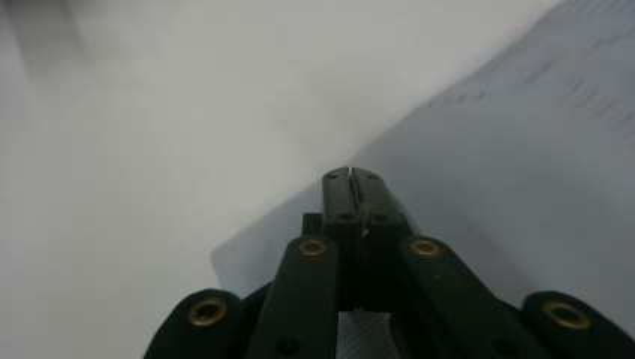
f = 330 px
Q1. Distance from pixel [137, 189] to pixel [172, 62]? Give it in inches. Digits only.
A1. 3.5

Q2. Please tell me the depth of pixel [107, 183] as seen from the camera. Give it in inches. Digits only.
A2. 6.7

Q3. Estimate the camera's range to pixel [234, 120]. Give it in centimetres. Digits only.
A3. 18.3

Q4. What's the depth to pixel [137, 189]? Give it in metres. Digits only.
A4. 0.167

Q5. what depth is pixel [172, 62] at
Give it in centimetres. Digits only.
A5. 20.7

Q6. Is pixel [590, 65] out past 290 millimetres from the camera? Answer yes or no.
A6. no

